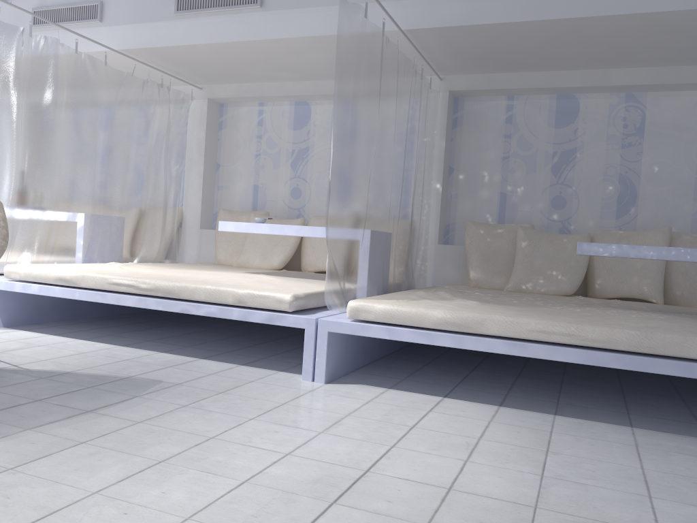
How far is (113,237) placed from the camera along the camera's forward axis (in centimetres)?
462

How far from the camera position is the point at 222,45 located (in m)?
4.29

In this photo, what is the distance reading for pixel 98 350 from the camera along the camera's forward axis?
10.6ft

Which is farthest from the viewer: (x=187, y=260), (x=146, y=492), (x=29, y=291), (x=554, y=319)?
(x=187, y=260)

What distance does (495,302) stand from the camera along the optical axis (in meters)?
3.23

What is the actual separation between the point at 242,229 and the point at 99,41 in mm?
2048

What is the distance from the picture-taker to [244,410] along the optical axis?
229 cm

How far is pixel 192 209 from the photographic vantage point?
5506 mm

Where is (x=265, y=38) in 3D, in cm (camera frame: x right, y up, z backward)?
(-56, 151, -409)

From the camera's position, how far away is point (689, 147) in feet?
13.8

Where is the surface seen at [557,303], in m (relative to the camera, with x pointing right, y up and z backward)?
(1.16, -0.23, -3.35)

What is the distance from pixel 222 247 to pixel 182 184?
0.98m

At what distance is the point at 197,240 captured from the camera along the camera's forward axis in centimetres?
549

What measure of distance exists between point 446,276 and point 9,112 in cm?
316

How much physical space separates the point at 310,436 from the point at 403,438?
324 millimetres

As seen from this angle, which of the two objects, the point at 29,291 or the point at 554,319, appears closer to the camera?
the point at 554,319

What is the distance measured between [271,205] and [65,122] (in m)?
1.86

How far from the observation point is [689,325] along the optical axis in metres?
2.56

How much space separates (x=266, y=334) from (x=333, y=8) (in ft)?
7.22

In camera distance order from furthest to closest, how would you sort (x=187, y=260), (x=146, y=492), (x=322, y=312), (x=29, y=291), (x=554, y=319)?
1. (x=187, y=260)
2. (x=29, y=291)
3. (x=322, y=312)
4. (x=554, y=319)
5. (x=146, y=492)

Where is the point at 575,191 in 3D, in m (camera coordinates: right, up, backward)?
(1.69, 0.52, -4.49)

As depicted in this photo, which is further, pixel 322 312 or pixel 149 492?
pixel 322 312
